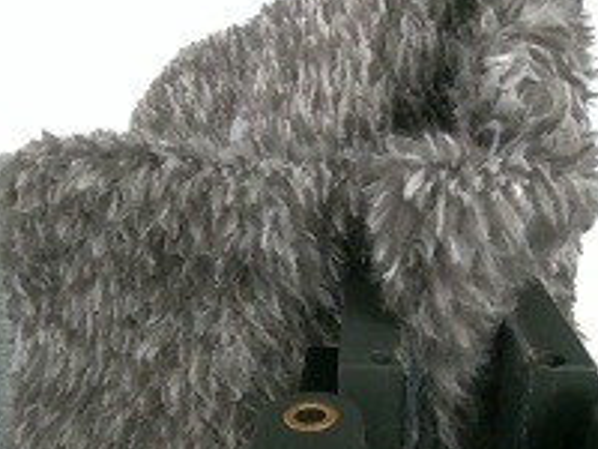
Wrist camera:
Which is closer to the camera if you compare the point at 539,345 and the point at 139,363?
Closer: the point at 539,345
How do the point at 309,10 and the point at 566,205 compare, which is closer to the camera?
The point at 566,205 is closest.
between the point at 488,330 and the point at 449,10 which is further from camera
The point at 449,10 sits farther back.
depth of the point at 497,345
[cm]
Roughly 8.8cm from the viewpoint.
